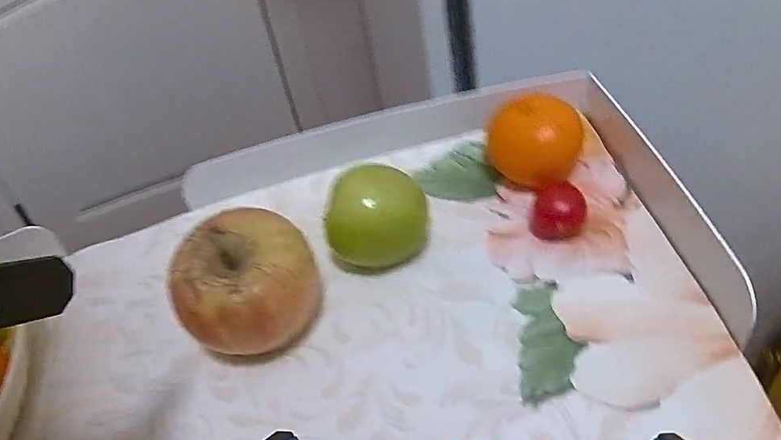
<question>Which way across the photo must the green apple @ [375, 215] be dragged so that it reaches the small red fruit @ [558, 211]? Answer right or left.</question>
<answer>Right</answer>
<question>Down or up in the picture: which way must the small red fruit @ [558, 211] go to end up at the wrinkled red-yellow apple @ [244, 280]?</question>
<answer>Down</answer>
<question>If the wrinkled red-yellow apple @ [244, 280] marks the destination, how far should the green apple @ [375, 215] travel left/right, up/down and forward/back as the camera sees it? (Unit: cm)</question>
<answer>Left by 5.3 cm, down by 3.3 cm and back by 3.9 cm</answer>
<question>Is the green apple @ [375, 215] narrow enough to be grasped by fingers that can open only to 3 cm? Write 1 for yes and 0 for no.</question>
<answer>0</answer>
